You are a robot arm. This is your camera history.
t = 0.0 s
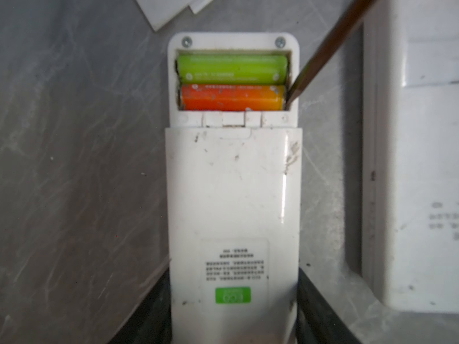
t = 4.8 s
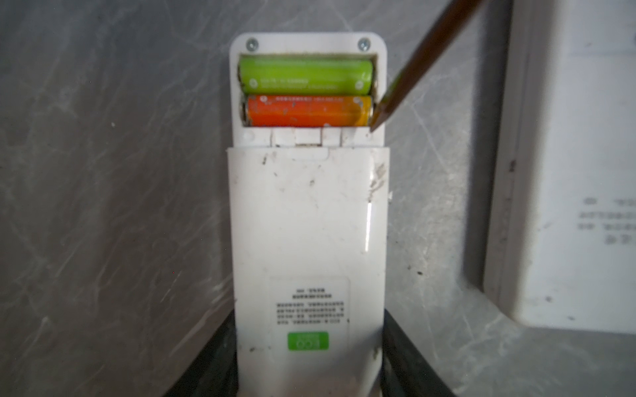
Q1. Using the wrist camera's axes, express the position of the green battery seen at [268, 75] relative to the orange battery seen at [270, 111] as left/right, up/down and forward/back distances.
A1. 0.0cm to the left, 1.1cm up and 0.1cm back

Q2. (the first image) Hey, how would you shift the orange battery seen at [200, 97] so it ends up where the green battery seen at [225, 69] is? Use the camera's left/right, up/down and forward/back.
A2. 1.0cm to the right, 1.0cm up and 0.0cm back

